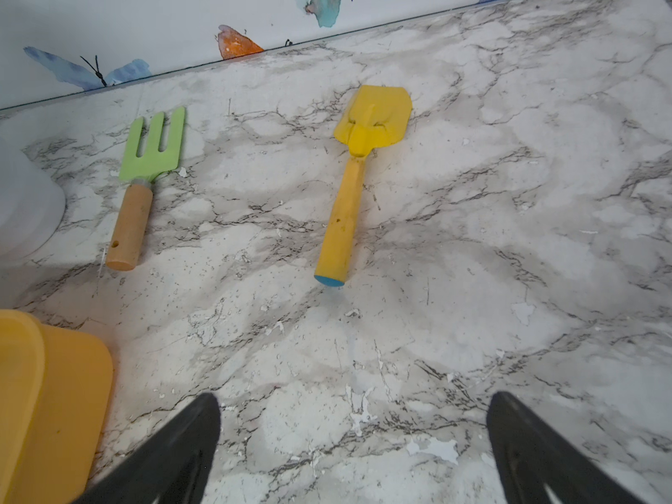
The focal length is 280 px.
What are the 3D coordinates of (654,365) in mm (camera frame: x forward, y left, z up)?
(179, -212, -70)

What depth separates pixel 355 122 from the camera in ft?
0.829

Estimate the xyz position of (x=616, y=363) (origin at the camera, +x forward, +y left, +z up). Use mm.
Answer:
(183, -189, -70)

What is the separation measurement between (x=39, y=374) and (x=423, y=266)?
273 millimetres

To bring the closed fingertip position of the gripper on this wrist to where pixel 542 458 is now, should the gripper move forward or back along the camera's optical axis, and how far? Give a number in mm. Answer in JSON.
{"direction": "back", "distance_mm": 25}

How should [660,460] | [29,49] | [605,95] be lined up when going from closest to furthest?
[660,460] < [605,95] < [29,49]

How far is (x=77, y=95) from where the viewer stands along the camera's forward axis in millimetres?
388

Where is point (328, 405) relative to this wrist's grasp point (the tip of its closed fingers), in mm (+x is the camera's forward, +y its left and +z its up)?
(112, 9, -54)

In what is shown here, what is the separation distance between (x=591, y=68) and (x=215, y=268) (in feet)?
1.314

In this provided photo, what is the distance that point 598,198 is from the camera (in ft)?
0.725

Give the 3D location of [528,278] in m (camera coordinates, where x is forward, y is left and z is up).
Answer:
(0.211, -0.148, -0.019)

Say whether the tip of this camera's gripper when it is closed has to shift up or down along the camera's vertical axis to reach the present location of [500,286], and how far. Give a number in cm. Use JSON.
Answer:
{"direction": "up", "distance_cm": 2.5}

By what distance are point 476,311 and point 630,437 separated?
11.0 centimetres

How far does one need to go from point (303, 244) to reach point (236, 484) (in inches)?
6.80

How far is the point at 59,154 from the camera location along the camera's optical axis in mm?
353

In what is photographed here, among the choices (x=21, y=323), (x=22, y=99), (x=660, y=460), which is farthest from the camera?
(x=22, y=99)

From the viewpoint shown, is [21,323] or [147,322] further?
[147,322]

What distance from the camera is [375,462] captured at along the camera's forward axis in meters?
0.191

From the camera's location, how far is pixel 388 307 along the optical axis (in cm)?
22.3

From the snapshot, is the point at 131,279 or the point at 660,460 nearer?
the point at 660,460

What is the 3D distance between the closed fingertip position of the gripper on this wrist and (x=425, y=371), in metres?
0.128

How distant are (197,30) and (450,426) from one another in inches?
18.71

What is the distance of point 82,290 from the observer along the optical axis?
0.922 ft

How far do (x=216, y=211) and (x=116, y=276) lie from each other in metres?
0.110

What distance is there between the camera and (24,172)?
285 millimetres

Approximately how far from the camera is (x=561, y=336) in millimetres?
194

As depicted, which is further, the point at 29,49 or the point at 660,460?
the point at 29,49
